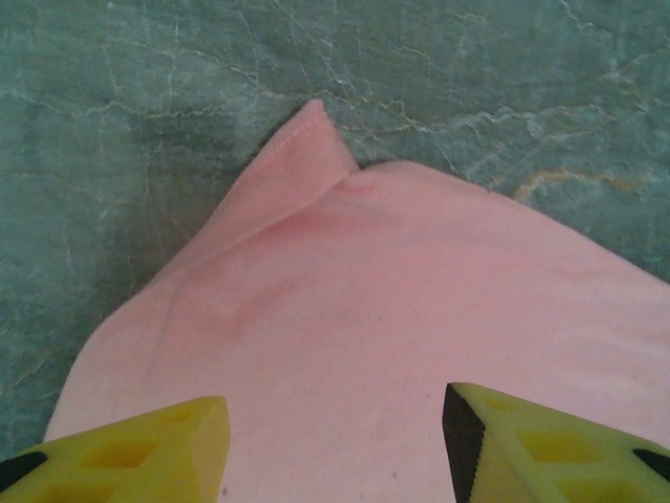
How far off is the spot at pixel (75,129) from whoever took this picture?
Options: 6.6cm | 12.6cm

12.6cm

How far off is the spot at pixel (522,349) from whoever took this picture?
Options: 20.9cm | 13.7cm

20.9cm

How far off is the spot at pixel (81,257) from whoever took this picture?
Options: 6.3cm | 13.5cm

13.5cm

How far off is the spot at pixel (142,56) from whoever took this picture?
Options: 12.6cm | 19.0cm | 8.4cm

12.6cm

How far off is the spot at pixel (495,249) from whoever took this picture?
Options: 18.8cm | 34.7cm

18.8cm

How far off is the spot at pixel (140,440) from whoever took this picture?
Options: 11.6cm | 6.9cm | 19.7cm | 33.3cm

6.9cm

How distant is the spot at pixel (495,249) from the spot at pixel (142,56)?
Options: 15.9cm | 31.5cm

15.9cm

